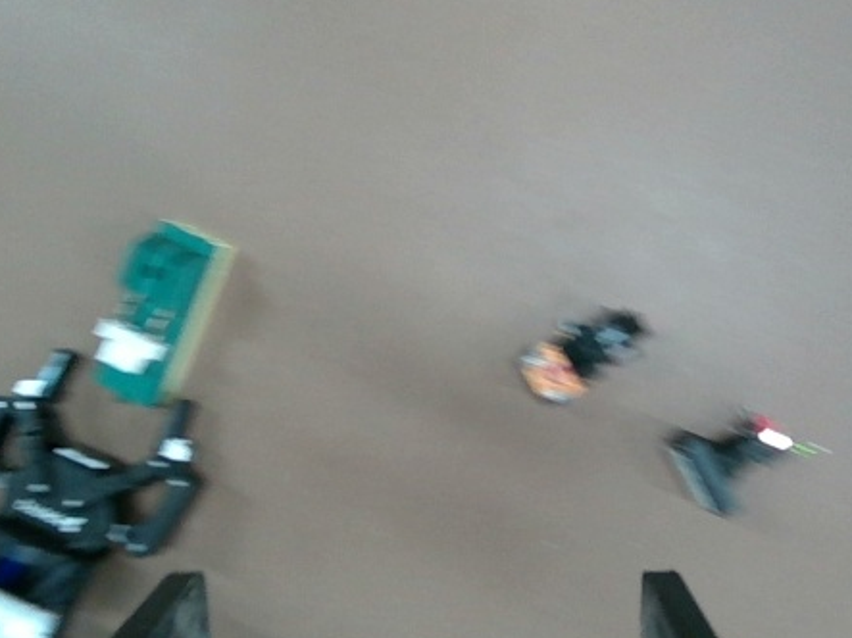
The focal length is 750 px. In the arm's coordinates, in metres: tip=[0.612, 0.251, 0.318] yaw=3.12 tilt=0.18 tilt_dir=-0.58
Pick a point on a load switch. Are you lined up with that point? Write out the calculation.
Load switch: pixel (166, 312)
Where the gripper would land: (525, 406)
Offset right in the picture ~ -0.228 m
Offset up in the picture ~ 0.065 m
Picture right, in the arm's axes = (cos(yaw), sin(yaw)) = (cos(3.12), sin(3.12)) = (-1.000, 0.022)
Picture up, in the arm's axes = (-sin(yaw), cos(yaw)) = (-0.022, -1.000)
Move = offset right * picture right + offset up * picture up = -0.228 * (-1.000, 0.022) + 0.065 * (-0.022, -1.000) = (0.227, -0.070) m
Goal = tip + move = (0.612, 0.251) + (0.227, -0.070) = (0.839, 0.181) m
Length of the move = sqrt(0.227**2 + (-0.070)**2) = 0.238 m
Lined up (within 0.02 m)? 0.238 >= 0.02, so no
